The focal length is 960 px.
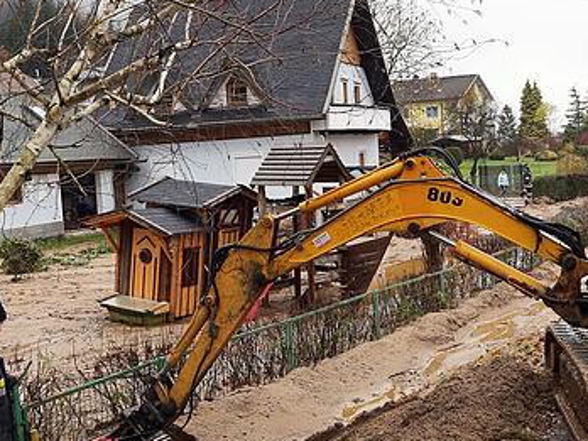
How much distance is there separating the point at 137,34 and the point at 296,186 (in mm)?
10242

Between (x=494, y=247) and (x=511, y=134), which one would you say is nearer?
(x=494, y=247)

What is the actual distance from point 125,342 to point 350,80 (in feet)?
67.2

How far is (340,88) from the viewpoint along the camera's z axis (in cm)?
3161

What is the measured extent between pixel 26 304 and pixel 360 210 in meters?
13.1

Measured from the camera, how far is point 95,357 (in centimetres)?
1202

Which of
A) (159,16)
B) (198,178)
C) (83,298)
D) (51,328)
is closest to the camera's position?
(159,16)

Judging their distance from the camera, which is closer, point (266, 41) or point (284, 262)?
point (266, 41)

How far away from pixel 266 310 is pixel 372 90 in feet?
64.6

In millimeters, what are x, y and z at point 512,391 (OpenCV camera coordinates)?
(1805, 1408, 7755)

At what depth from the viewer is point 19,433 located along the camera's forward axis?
7.21 m

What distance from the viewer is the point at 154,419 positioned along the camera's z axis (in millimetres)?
7068

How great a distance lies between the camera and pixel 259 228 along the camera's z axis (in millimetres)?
6834

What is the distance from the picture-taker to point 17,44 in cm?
627

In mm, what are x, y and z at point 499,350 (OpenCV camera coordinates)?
(2500, 1584, 11469)

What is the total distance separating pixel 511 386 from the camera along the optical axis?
309 inches

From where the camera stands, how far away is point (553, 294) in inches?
269

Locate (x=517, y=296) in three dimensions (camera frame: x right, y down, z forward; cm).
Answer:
(395, 134, 1661)

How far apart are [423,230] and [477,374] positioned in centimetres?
222

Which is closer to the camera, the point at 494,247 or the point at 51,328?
the point at 51,328

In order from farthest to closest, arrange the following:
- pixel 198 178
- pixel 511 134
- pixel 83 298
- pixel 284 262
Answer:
pixel 511 134 → pixel 198 178 → pixel 83 298 → pixel 284 262

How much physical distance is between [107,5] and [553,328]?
177 inches

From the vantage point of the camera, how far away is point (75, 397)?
8.17 metres
